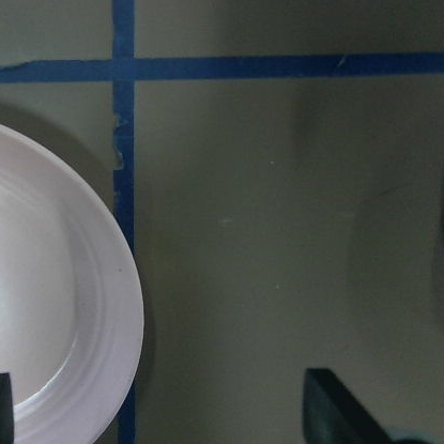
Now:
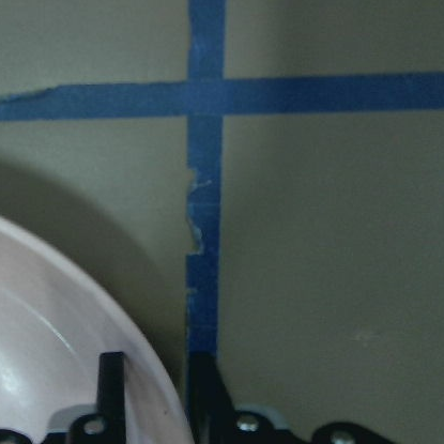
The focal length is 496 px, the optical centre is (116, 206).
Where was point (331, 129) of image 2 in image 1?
[197, 90]
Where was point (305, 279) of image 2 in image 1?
[186, 184]
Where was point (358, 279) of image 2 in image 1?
[218, 183]
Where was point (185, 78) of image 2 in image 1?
[111, 58]
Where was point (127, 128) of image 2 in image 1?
[76, 88]
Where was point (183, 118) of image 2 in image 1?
[110, 82]
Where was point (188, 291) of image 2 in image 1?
[115, 194]
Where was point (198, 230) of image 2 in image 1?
[120, 154]
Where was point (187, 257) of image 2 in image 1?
[114, 171]
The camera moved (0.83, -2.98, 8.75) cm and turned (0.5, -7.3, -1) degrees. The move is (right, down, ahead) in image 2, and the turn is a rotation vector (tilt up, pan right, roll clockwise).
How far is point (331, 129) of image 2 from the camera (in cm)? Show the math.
Same point in image 1: (197, 90)
Lens distortion: small
Corrected for the turn = (197, 90) rotated by (-0.5, 7.3, 1) degrees = (265, 93)
Shift in x = 265 - 331 = -66 px
Pixels from centre = 265 - 116 = 149 px
Depth = (focal length * move right - pixels from centre * move ahead) / shift = (496 * 0.83 - 149 * 8.75) / (-66) = (411.68 - 1303.75) / (-66) = -892.07 / (-66) = 13.5 cm
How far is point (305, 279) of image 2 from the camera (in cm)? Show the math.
Same point in image 1: (186, 184)
Lens distortion: small
Corrected for the turn = (186, 184) rotated by (-0.5, 7.3, 1) degrees = (252, 190)
Shift in y = 190 - 279 = -89 px
Pixels from centre = 190 - 206 = -16 px
Depth = (focal length * move down - pixels from centre * move ahead) / shift = (496 * (-2.98) - (-16) * 8.75) / (-89) = (-1478.08 - (-140)) / (-89) = -1338.08 / (-89) = 15.0 cm
